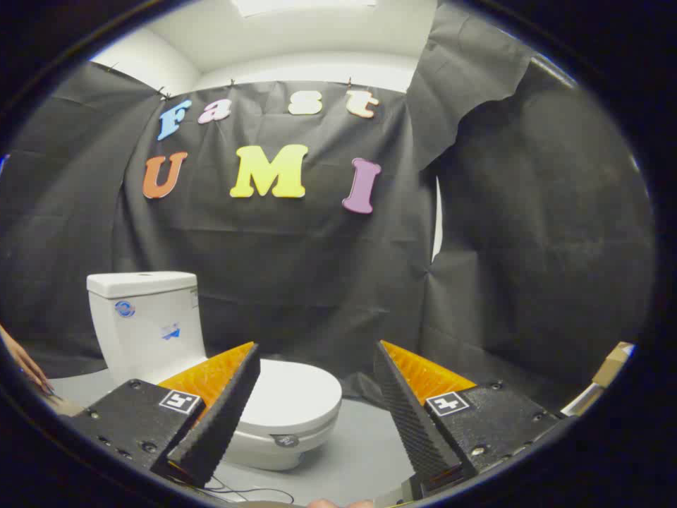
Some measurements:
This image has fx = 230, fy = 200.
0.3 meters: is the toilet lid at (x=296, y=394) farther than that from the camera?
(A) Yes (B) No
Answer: (A)
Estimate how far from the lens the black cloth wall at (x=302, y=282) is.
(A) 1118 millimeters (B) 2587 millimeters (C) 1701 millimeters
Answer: (A)
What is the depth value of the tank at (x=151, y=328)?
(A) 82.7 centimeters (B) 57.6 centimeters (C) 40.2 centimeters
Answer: (C)
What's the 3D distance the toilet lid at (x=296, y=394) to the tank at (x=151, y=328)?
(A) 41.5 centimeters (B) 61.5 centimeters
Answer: (A)
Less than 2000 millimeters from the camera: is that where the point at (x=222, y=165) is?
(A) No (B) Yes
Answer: (B)
